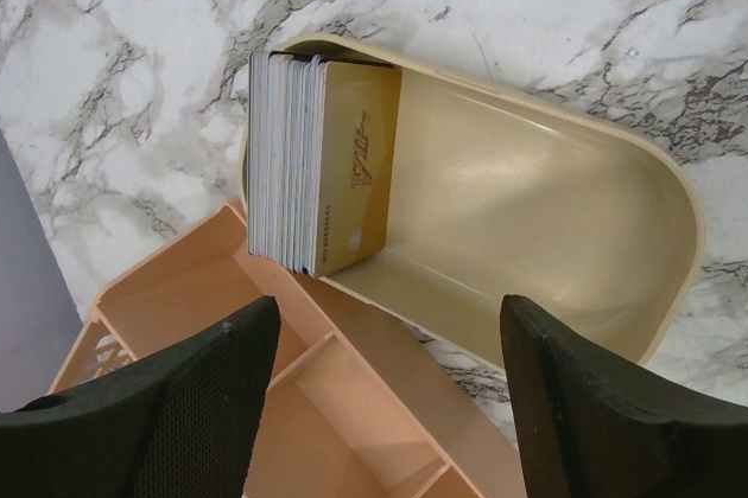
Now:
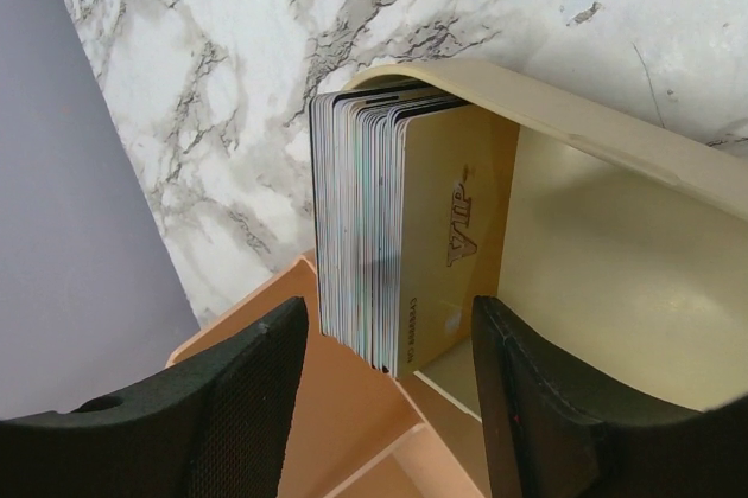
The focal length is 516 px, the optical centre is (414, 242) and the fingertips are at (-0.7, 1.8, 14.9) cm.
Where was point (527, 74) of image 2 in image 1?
[405, 54]
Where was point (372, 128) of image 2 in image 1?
[299, 71]
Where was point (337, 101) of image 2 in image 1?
[272, 55]
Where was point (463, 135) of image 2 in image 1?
[363, 85]
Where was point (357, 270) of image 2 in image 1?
[282, 189]
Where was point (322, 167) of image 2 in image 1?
[257, 106]
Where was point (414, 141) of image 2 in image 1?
[331, 82]
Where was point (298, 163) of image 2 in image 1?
[211, 144]
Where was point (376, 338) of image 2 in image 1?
[297, 245]
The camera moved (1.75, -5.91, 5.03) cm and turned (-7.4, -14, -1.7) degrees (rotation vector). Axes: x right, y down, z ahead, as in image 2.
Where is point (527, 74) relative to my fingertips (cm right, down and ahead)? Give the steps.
Same point in image 1: (405, 54)
Lens distortion: small
Without the rotation = (405, 54) rotated by (7.4, 14, 1.7) degrees = (544, -31)
Shift in y = -31 - 74 = -105 px
Pixels from centre = -31 - 242 = -273 px
Depth = (focal length * move down - pixels from centre * move ahead) / shift = (516 * (-5.91) - (-273) * 5.03) / (-105) = (-3049.56 - (-1373.19)) / (-105) = -1676.37 / (-105) = 16.0 cm
Right of the camera = (x - centre x) * depth / focal length = (527 - 414) * 16.0 / 516 = 3.5 cm
Down from the camera = (y - centre y) * depth / focal length = (74 - 242) * 16.0 / 516 = -5.2 cm
From the fingertips = (right, down, depth) - fingertips = (3.5, -5.2, 16.0) - (-0.7, 1.8, 14.9) = (4.2, -7.0, 1.1) cm
If I closed now, would that point be between the fingertips? no
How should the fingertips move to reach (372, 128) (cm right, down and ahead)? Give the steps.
Same point in image 1: (299, 71)
Lens distortion: small
Without the rotation = (299, 71) rotated by (7.4, 14, 1.7) degrees = (431, -3)
Shift in y = -3 - 128 = -131 px
Pixels from centre = -3 - 242 = -245 px
Depth = (focal length * move down - pixels from centre * move ahead) / shift = (516 * (-5.91) - (-245) * 5.03) / (-131) = (-3049.56 - (-1232.35)) / (-131) = -1817.21 / (-131) = 13.9 cm
Right of the camera = (x - centre x) * depth / focal length = (372 - 414) * 13.9 / 516 = -1.1 cm
Down from the camera = (y - centre y) * depth / focal length = (128 - 242) * 13.9 / 516 = -3.1 cm
From the fingertips = (right, down, depth) - fingertips = (-1.1, -3.1, 13.9) - (-0.7, 1.8, 14.9) = (-0.4, -4.9, -1.0) cm
If I closed now, would that point be between the fingertips? no
